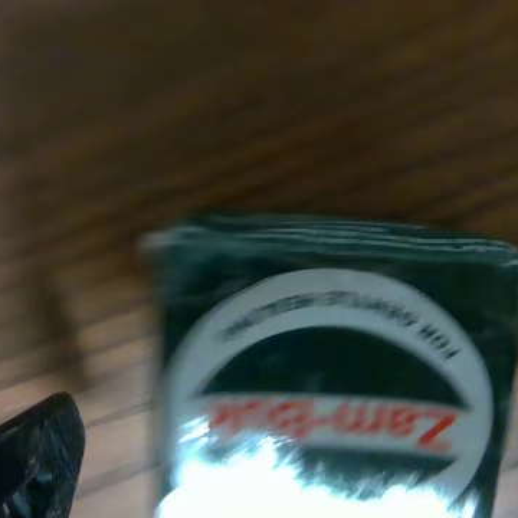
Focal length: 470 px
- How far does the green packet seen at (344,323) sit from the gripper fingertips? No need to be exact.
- About 3 cm from the green packet seen at (344,323).
